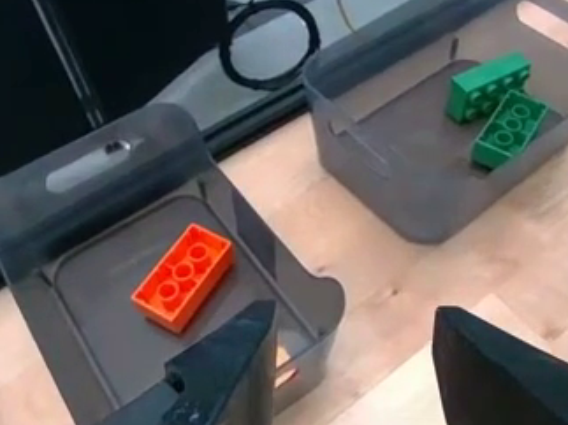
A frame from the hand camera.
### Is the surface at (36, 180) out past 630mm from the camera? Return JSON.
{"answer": false}

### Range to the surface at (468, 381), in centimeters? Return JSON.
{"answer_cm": 8.5}

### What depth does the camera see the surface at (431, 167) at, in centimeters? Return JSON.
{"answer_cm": 42.9}

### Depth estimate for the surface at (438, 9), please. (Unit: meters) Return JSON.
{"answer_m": 0.441}

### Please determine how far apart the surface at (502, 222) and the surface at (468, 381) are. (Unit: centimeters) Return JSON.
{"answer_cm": 33.7}

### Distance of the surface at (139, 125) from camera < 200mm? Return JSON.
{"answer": false}

